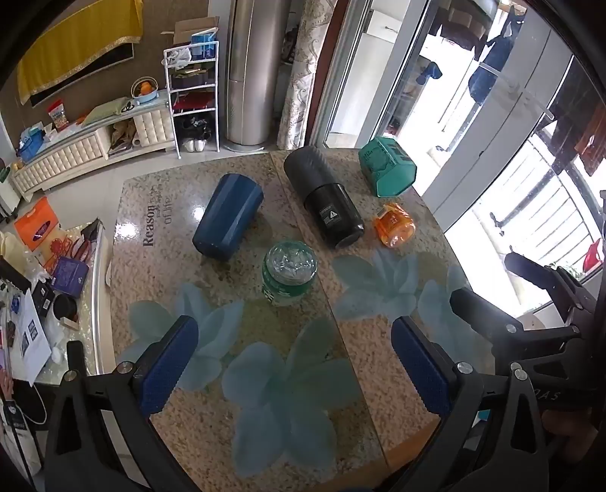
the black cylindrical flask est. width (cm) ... 7.0
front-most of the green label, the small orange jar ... green label
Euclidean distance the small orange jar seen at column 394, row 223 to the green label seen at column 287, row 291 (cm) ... 21.0
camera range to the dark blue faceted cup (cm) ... 30.2
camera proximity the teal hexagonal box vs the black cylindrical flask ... black cylindrical flask
